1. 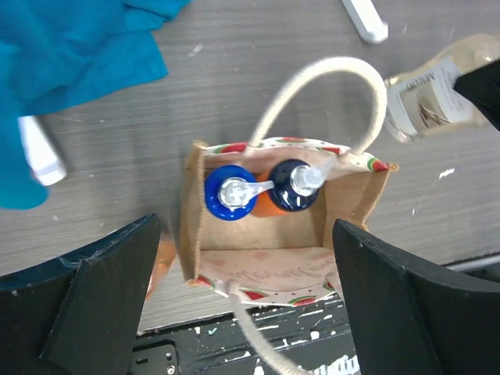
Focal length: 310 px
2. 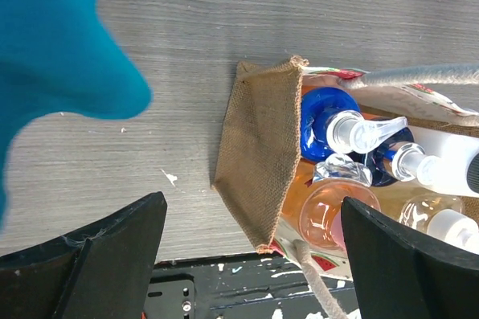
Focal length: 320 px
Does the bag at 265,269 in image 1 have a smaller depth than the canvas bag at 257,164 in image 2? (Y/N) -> N.
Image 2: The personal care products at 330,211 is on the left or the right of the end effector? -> Right.
